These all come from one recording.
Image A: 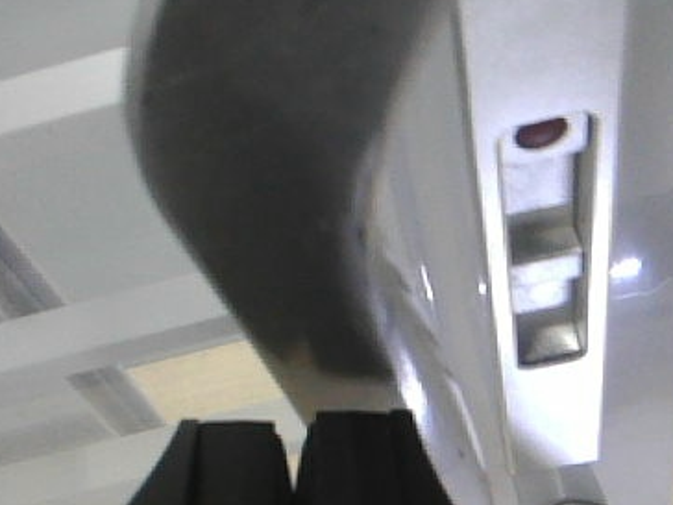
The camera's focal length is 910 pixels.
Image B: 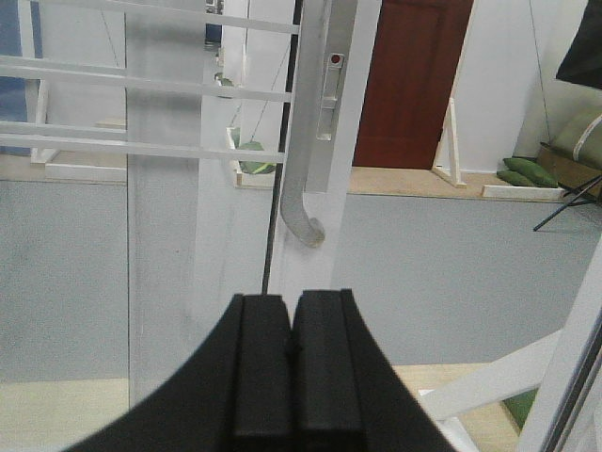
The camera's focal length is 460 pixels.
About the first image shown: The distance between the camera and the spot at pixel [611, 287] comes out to 16.7 cm.
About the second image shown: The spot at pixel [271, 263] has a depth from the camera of 53.9 cm.
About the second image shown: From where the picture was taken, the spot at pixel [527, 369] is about 92.0 cm away.
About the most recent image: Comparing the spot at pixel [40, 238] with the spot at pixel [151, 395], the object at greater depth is the spot at pixel [40, 238].
